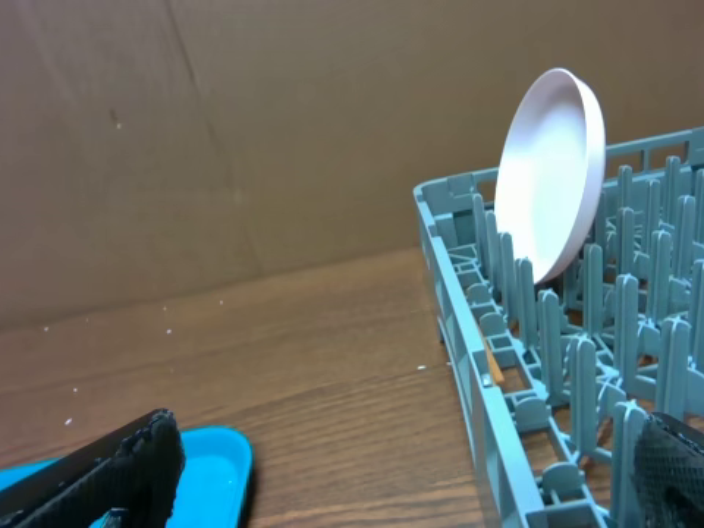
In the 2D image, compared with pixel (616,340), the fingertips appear lower.
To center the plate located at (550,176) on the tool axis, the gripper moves 13 cm right and 4 cm down.
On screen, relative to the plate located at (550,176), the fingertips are lower.
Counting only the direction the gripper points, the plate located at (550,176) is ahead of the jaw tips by 35 cm.
